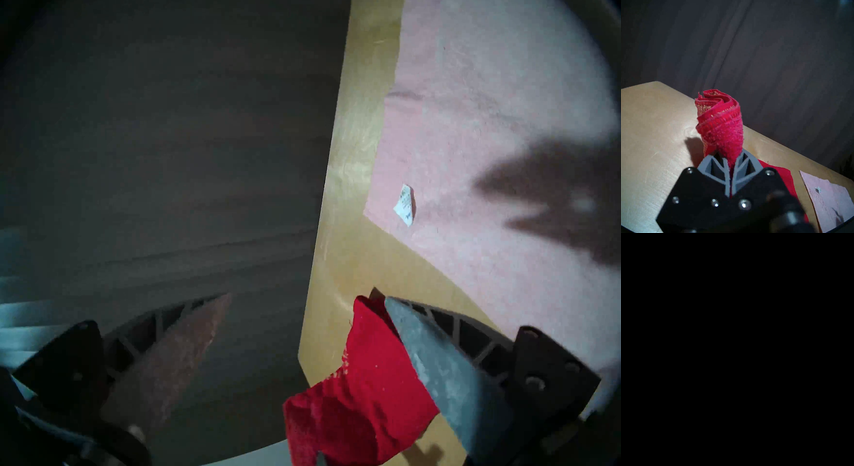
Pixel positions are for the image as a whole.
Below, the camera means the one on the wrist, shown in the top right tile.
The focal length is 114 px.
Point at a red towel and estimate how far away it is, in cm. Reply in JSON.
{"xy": [722, 130], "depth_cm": 9.8}
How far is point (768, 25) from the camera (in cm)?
74.9
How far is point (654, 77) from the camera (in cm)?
100.4
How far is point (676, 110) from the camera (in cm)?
33.8
